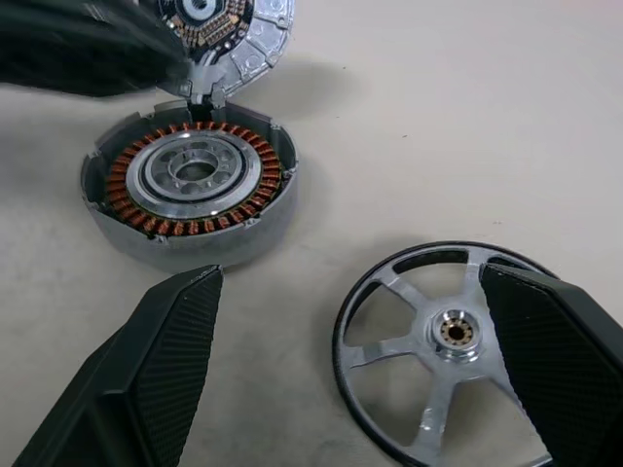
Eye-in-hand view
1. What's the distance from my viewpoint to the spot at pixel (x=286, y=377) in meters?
0.135
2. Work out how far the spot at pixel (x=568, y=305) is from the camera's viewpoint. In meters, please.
0.070
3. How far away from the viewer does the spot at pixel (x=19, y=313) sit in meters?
0.149
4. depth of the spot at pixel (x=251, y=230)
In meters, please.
0.150
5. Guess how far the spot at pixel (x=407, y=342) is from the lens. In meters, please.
0.125
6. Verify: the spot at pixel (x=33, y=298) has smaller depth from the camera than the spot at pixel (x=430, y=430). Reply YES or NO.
NO
